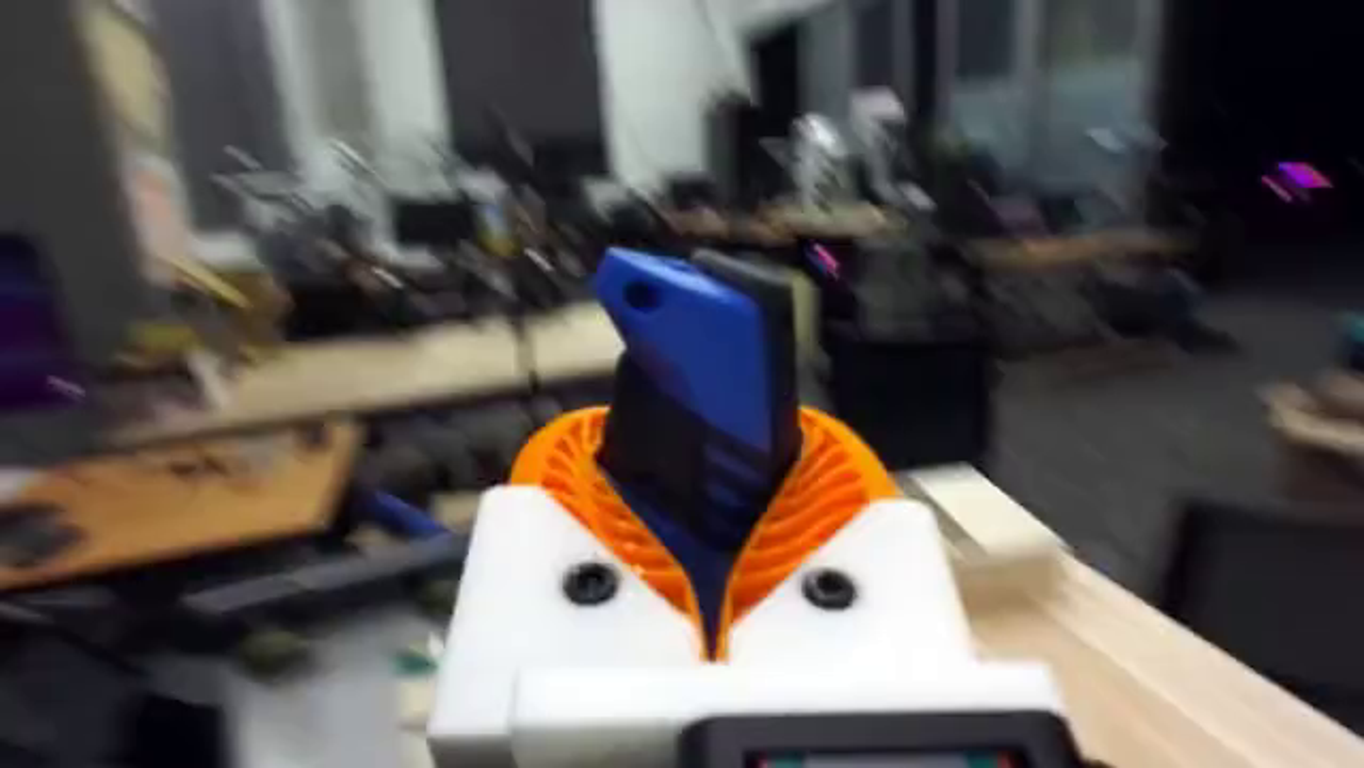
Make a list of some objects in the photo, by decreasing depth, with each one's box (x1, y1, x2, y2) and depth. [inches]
black monitor: [390, 196, 477, 247]; 129.6 in
black monitor: [0, 233, 96, 465]; 59.3 in
orange wooden board: [0, 420, 360, 589]; 49.5 in
black office chair: [1159, 499, 1364, 734]; 37.0 in

